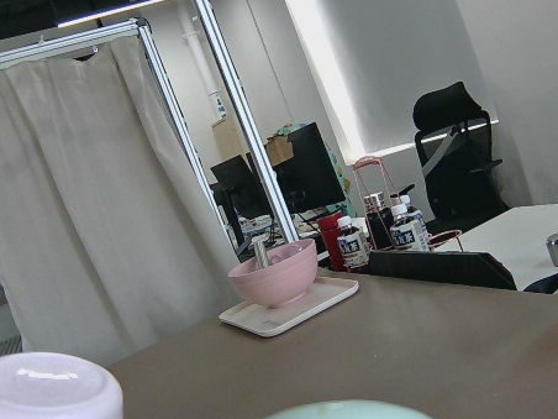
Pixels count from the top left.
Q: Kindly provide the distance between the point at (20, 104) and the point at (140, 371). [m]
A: 1.1 meters
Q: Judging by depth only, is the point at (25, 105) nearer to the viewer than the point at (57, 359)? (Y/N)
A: N
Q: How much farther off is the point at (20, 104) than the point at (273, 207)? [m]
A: 0.4 meters
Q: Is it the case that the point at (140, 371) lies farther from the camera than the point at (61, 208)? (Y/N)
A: N
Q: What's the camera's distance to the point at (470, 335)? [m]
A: 0.7 meters
